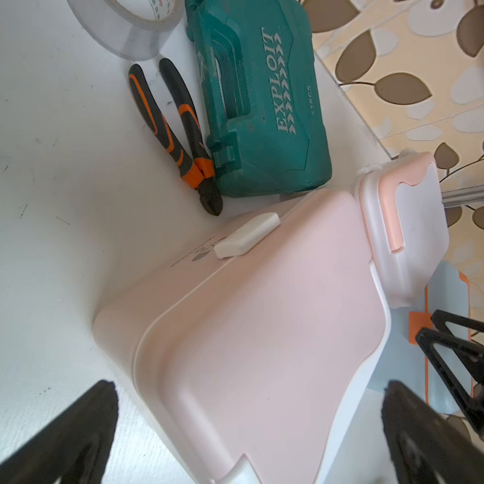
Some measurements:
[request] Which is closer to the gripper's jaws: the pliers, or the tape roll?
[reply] the pliers
